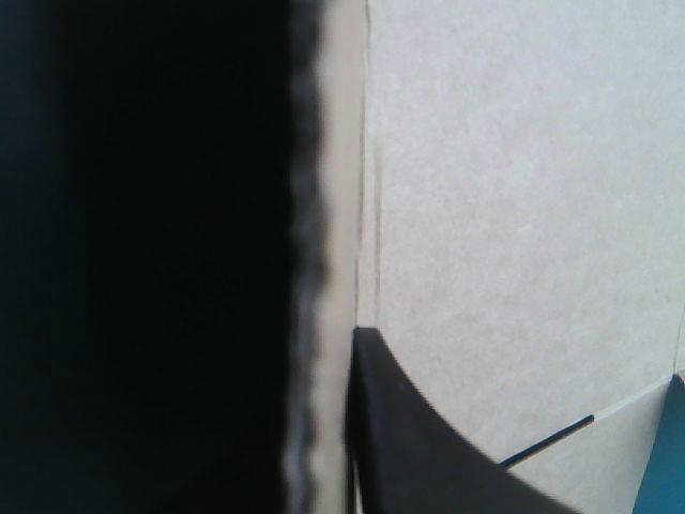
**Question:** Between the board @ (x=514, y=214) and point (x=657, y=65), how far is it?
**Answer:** 7.8 centimetres.

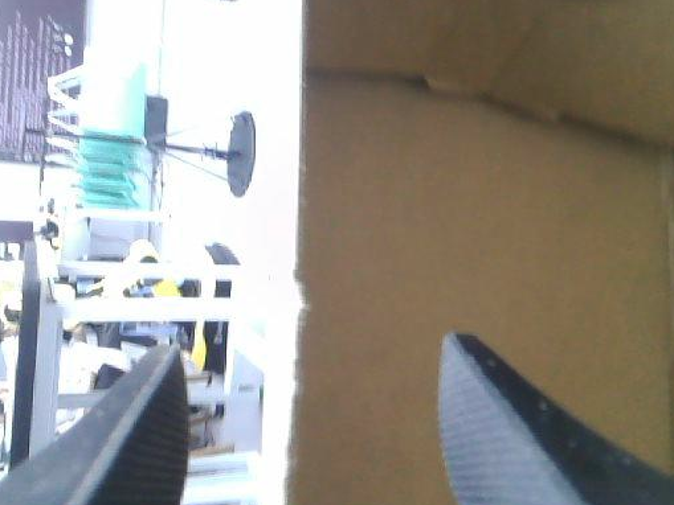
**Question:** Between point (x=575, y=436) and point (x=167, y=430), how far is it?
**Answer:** 6.0 centimetres.

